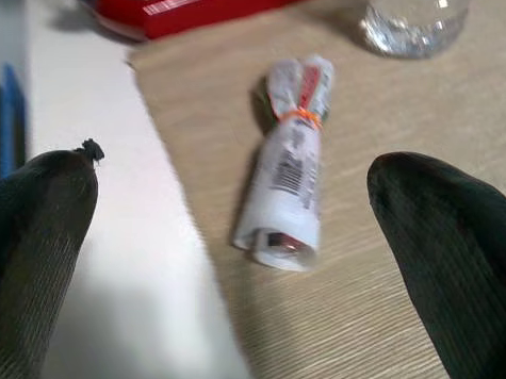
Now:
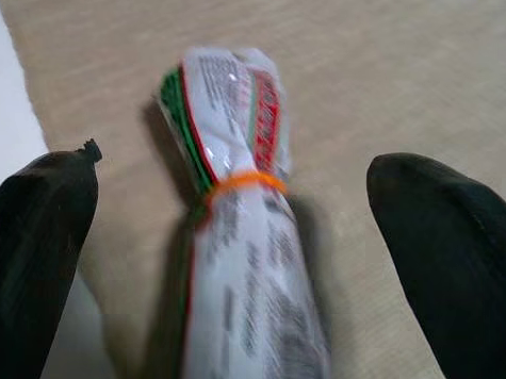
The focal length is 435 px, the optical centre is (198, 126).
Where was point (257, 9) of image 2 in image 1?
[381, 137]
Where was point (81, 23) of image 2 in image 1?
[222, 139]
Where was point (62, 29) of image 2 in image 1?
[206, 143]
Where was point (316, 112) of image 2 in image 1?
hidden
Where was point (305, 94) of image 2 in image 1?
hidden
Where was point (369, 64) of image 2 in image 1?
hidden
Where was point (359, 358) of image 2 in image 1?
out of view
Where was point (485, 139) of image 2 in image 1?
out of view
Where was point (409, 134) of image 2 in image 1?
out of view
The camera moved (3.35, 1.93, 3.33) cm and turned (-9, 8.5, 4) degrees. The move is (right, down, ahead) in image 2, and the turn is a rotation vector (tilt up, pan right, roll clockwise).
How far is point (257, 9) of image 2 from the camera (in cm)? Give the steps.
In image 1: (381, 137)
Lens distortion: small
With the camera's turn undone = (381, 137) rotated by (9, -8.5, -4) degrees = (308, 59)
Disparity in x = 308 - 257 = 51 px
Pixels from centre = 308 - 198 = 110 px
Depth = (focal length · move right - pixels from centre · move ahead) / disparity = (435 · 3.35 - 110 · 3.33) / 51 = (1457.25 - 366.3) / 51 = 1090.95 / 51 = 21.4 cm
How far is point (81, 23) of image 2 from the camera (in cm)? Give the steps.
In image 1: (222, 139)
Lens distortion: small
With the camera's turn undone = (222, 139) rotated by (9, -8.5, -4) degrees = (156, 71)
Disparity in x = 156 - 81 = 75 px
Pixels from centre = 156 - 198 = -42 px
Depth = (focal length · move right - pixels from centre · move ahead) / disparity = (435 · 3.35 - (-42) · 3.33) / 75 = (1457.25 - (-139.86)) / 75 = 1597.11 / 75 = 21.3 cm
